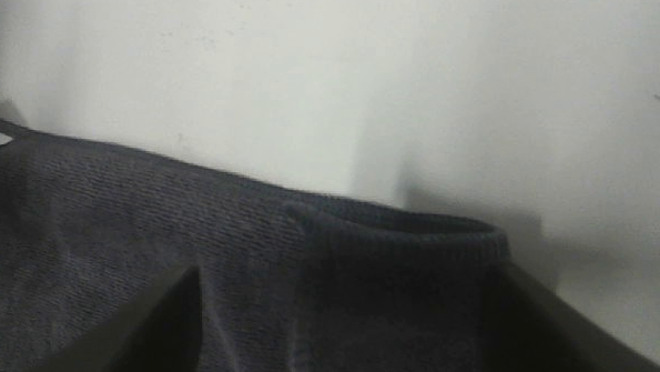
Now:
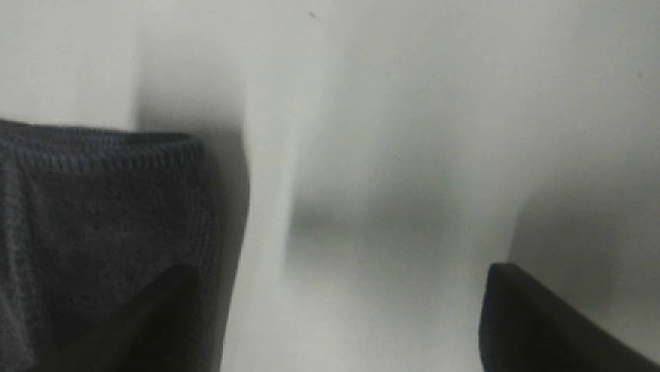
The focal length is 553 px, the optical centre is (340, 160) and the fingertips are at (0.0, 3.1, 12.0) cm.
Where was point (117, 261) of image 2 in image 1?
[394, 359]
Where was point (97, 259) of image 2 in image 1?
[373, 353]
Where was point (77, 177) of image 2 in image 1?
[398, 266]
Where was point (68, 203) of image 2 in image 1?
[375, 295]
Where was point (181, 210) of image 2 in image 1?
[488, 315]
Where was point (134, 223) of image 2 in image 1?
[436, 325]
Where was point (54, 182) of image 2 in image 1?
[369, 271]
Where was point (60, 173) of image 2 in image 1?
[377, 260]
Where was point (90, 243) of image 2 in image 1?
[372, 336]
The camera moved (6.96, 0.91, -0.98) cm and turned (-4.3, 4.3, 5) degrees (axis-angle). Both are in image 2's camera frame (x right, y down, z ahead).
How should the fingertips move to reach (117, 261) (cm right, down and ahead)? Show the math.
Same point in image 1: (394, 359)
Lens distortion: small
Without the rotation = (394, 359) rotated by (4.3, -4.3, -5) degrees = (366, 309)
Disparity in x = 366 - 117 = 249 px
Pixels from centre = 366 - 340 = 26 px
Depth = (focal length * move right - pixels from centre * move ahead) / disparity = (553 * 6.96 - 26 * (-0.98)) / 249 = (3848.88 - (-25.48)) / 249 = 3874.36 / 249 = 15.6 cm
Right of the camera = (x - centre x) * depth / focal length = (117 - 340) * 15.6 / 553 = -6.3 cm
Down from the camera = (y - centre y) * depth / focal length = (261 - 160) * 15.6 / 553 = 2.8 cm
Offset = (right, down, depth) - fingertips = (-6.3, 2.8, 15.6) - (0.0, 3.1, 12.0) = (-6.3, -0.3, 3.6) cm
Between the fingers? no
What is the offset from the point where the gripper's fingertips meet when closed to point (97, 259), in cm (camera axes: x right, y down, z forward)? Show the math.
Same point in image 1: (373, 353)
Lens distortion: small
Without the rotation = (373, 353) rotated by (4.3, -4.3, -5) degrees = (346, 305)
Disparity in x = 346 - 97 = 249 px
Pixels from centre = 346 - 340 = 6 px
Depth = (focal length * move right - pixels from centre * move ahead) / disparity = (553 * 6.96 - 6 * (-0.98)) / 249 = (3848.88 - (-5.88)) / 249 = 3854.76 / 249 = 15.5 cm
Right of the camera = (x - centre x) * depth / focal length = (97 - 340) * 15.5 / 553 = -6.8 cm
Down from the camera = (y - centre y) * depth / focal length = (259 - 160) * 15.5 / 553 = 2.8 cm
Offset = (right, down, depth) - fingertips = (-6.8, 2.8, 15.5) - (0.0, 3.1, 12.0) = (-6.8, -0.3, 3.5) cm
Between the fingers? no
